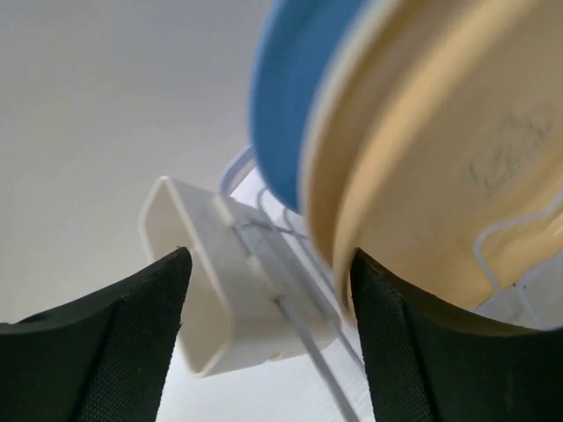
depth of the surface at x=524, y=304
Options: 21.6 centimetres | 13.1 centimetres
21.6 centimetres
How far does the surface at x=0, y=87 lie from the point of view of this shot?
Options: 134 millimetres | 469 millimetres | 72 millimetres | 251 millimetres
251 millimetres
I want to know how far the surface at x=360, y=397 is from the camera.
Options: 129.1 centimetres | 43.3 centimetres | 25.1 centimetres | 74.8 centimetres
25.1 centimetres
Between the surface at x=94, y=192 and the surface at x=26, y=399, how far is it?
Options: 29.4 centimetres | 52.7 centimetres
29.4 centimetres
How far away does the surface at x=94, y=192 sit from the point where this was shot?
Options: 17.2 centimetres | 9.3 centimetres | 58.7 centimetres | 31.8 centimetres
31.8 centimetres
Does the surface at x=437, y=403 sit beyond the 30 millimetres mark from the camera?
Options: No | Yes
Yes
